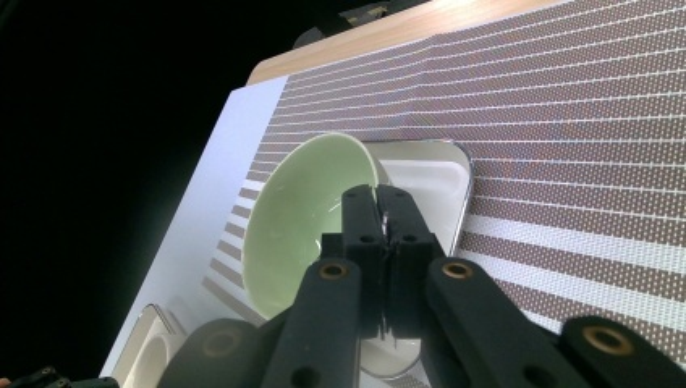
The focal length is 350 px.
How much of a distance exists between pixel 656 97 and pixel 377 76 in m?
0.209

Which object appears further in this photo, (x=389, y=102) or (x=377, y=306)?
(x=389, y=102)

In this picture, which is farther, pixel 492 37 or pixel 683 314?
pixel 492 37

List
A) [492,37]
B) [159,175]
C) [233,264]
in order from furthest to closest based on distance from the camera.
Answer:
[159,175] → [233,264] → [492,37]

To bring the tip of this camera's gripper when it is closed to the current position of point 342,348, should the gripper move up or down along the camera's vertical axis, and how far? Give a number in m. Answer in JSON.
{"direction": "down", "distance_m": 0.018}

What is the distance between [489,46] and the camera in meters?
0.255

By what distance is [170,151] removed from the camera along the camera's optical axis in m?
1.065

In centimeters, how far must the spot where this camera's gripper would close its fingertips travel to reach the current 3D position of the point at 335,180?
14.9

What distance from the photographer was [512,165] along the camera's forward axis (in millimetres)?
210

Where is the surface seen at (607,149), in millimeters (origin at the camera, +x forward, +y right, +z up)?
(179, 136, 22)

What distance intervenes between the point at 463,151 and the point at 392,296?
152 millimetres

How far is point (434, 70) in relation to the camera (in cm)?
28.3

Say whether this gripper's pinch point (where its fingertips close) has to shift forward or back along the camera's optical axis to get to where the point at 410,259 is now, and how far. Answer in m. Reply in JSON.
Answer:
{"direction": "back", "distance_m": 0.029}

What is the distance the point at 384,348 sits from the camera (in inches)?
8.57

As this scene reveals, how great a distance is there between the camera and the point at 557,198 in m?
0.186

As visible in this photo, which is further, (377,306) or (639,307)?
(639,307)

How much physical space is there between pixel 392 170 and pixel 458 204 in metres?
0.065

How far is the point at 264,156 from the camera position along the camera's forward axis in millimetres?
422

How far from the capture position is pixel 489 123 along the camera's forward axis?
0.758 feet

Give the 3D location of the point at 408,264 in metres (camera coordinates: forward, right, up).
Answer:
(0.083, 0.016, -0.017)

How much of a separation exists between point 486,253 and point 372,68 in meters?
0.216

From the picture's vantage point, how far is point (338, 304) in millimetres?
64

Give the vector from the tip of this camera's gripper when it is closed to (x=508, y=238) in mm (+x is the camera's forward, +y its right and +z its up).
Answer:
(82, 84, -19)

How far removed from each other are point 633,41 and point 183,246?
50.4 centimetres

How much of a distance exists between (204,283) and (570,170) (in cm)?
37.4

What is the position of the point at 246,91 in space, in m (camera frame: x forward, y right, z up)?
(0.542, -0.147, 0.156)

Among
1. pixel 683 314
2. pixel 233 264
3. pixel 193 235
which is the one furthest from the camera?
pixel 193 235
